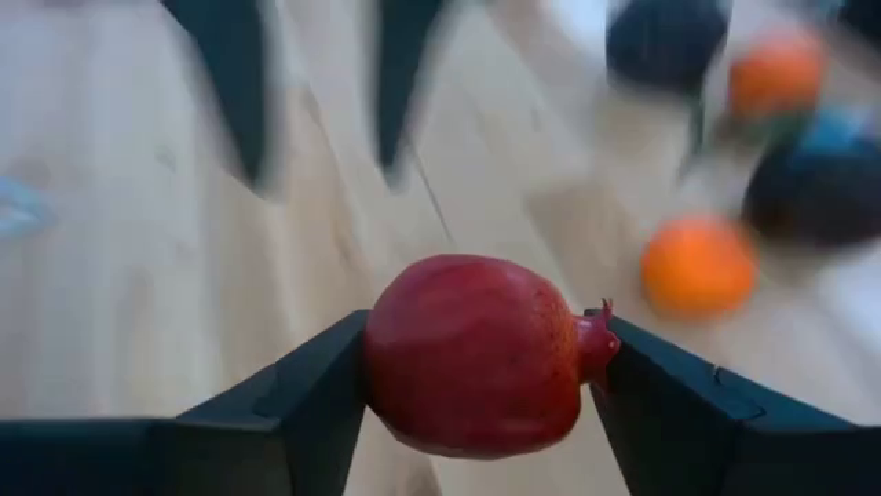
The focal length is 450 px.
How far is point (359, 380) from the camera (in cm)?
8.9
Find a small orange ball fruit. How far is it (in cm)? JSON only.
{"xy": [778, 73], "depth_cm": 22.0}
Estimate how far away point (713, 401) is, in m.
0.06
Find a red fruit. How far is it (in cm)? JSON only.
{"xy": [482, 353], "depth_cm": 8.7}
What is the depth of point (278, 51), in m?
0.32
